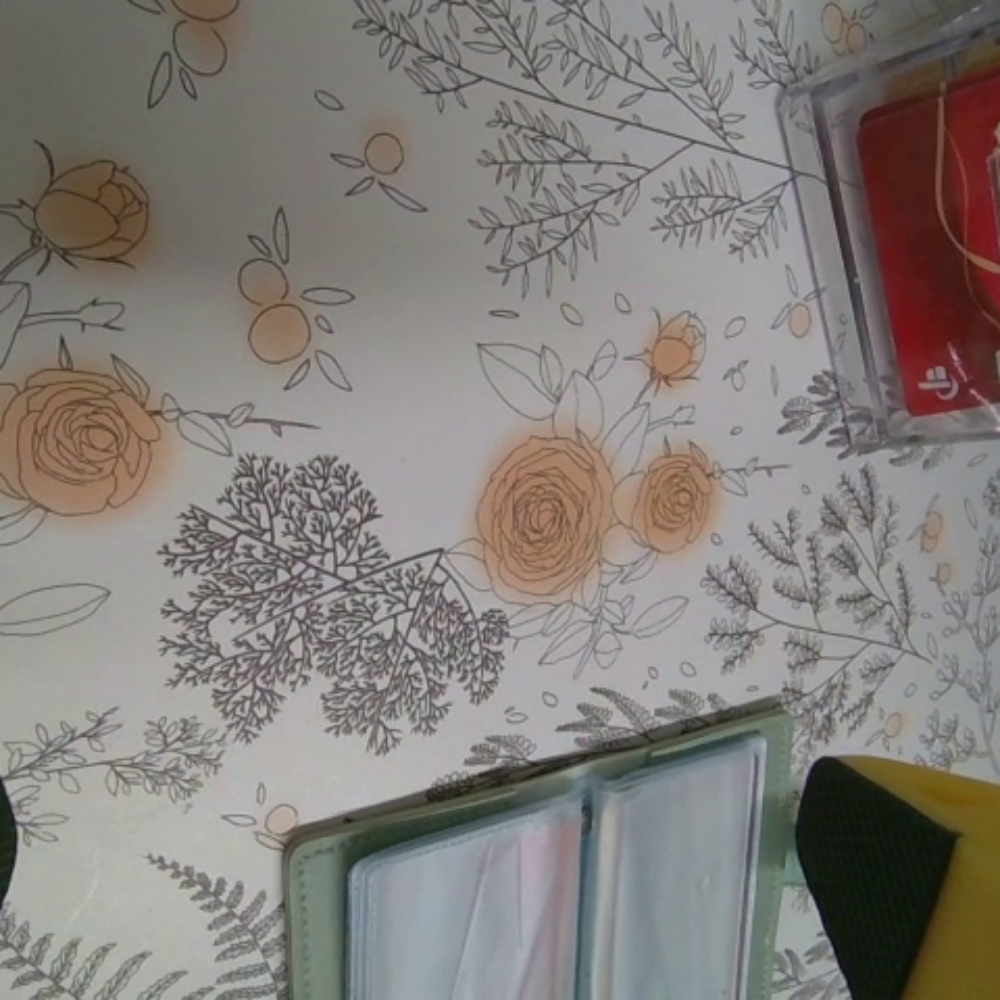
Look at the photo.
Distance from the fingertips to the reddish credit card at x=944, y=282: 217 mm.
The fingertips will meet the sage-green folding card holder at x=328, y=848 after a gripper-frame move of 15 mm to the left, 74 mm down and 57 mm forward.
